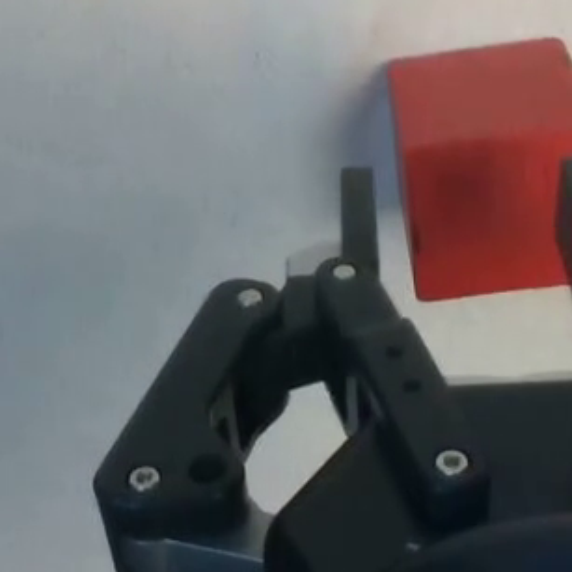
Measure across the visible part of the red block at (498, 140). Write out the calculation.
Actual size ≈ 6.9 cm
Edges: (486, 47), (518, 289)
Apparent size = √((518 - 486)² + (289 - 47)²) = 244 px
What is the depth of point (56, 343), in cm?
38.3
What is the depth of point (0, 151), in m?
0.336
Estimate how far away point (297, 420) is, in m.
0.407
